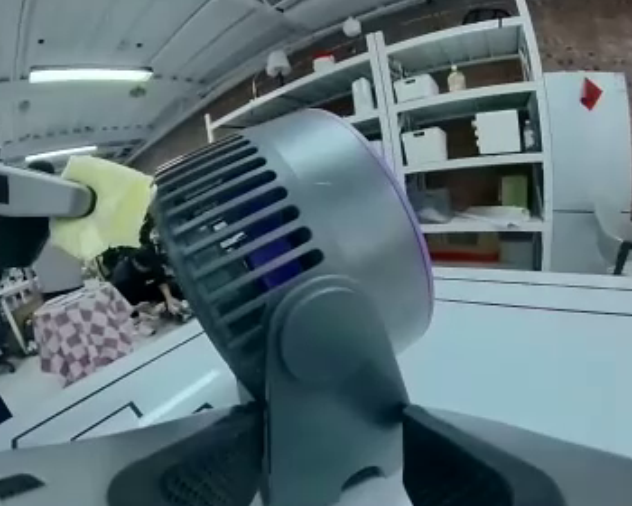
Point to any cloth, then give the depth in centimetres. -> [111, 205], 18.4 centimetres
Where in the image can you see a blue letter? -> I'd need a view that shows the blue letter, and this one doesn't.
